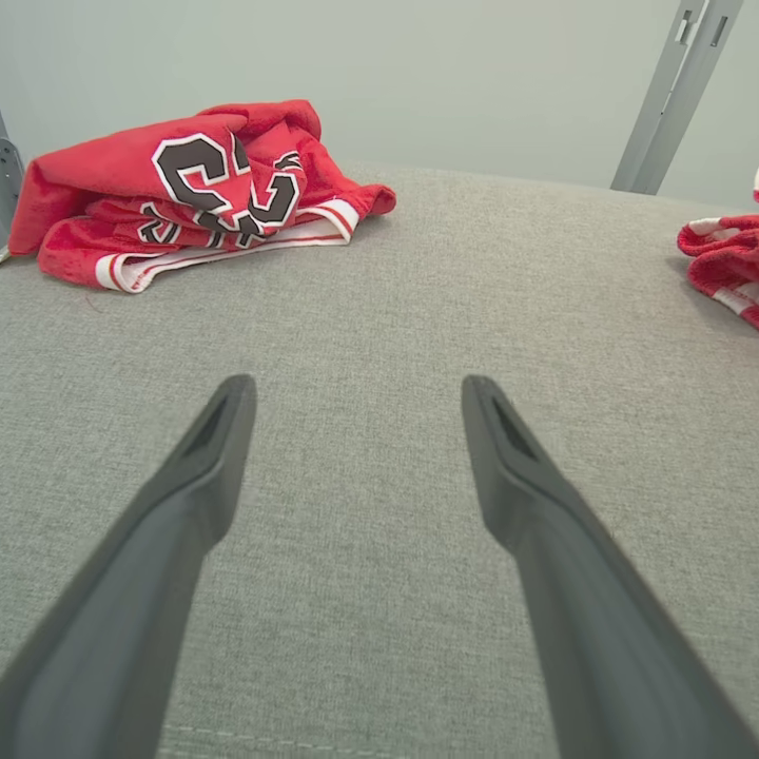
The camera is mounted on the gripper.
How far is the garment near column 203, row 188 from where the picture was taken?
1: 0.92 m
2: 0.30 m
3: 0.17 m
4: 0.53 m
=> 2: 0.30 m
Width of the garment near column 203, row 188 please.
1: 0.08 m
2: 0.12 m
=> 1: 0.08 m
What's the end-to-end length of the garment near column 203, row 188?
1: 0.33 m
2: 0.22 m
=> 2: 0.22 m
